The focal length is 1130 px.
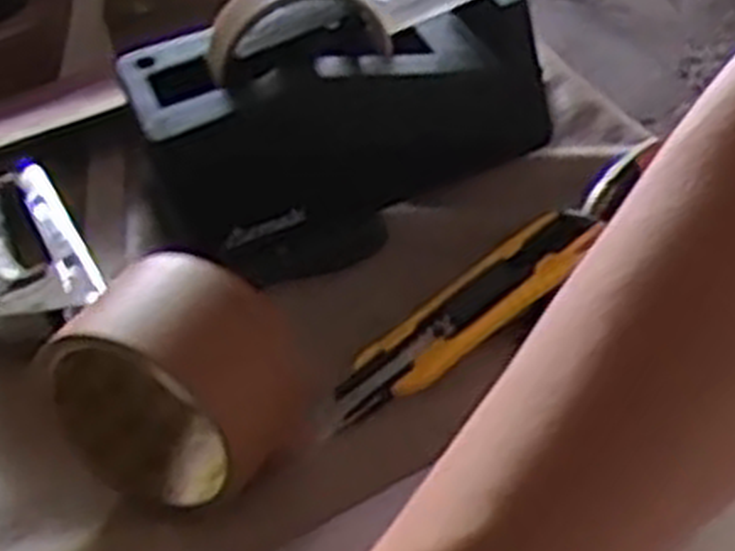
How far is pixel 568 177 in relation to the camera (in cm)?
60.8

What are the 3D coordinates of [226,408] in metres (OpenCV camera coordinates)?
(-0.050, 0.047, 0.411)

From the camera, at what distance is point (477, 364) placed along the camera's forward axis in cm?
48.8

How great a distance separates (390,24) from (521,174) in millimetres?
118

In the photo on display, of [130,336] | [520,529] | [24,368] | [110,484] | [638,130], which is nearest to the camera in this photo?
[520,529]

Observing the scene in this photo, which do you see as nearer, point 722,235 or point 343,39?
point 722,235

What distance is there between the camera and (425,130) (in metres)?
0.56

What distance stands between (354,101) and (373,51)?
0.03 meters

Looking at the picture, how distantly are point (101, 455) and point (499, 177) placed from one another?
0.832ft

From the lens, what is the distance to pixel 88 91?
0.66 meters

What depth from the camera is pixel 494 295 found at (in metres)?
0.50

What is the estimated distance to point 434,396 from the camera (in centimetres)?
48.5

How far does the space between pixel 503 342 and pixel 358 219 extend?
0.382 feet

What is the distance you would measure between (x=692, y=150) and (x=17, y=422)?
0.33 m

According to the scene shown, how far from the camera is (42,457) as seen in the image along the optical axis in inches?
18.72

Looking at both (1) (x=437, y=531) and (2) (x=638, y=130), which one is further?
(2) (x=638, y=130)

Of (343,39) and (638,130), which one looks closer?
(343,39)

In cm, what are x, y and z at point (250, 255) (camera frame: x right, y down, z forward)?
(-5.6, -1.0, 55.2)

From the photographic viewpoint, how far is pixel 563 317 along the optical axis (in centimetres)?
27.9

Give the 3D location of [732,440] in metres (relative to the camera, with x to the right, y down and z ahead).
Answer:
(0.089, 0.040, 0.273)

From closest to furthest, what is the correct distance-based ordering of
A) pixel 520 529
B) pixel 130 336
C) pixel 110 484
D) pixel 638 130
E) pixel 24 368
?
pixel 520 529 → pixel 130 336 → pixel 110 484 → pixel 24 368 → pixel 638 130

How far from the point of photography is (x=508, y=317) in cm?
49.4

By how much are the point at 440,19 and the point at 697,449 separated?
332 mm
